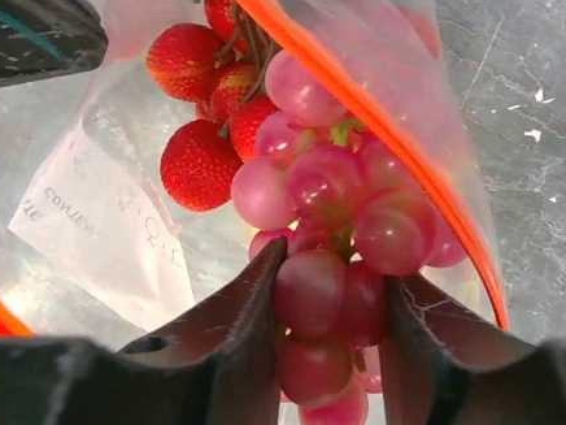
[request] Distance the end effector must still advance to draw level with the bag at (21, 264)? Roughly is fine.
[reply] The remaining forward travel before the fingers are even with the bag at (21, 264) is 10 cm.
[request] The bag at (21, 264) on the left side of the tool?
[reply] yep
